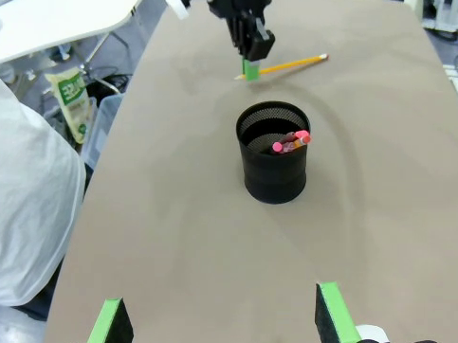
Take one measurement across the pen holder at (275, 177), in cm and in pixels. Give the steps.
Real size ~ 12.5 cm
Opposite edges: (273, 101), (273, 203)
Size in the image = 203 - 101 = 102 px
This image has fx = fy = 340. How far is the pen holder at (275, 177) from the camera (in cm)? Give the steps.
Depth = focal length * real size / size in the image = 340 * 12.5 / 102 = 41.7 cm
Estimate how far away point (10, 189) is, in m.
0.47
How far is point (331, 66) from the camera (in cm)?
54.9
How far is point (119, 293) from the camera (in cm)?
40.8
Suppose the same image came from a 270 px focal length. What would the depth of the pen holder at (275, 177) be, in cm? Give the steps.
Depth = focal length * real size / size in the image = 270 * 12.5 / 102 = 33.1 cm
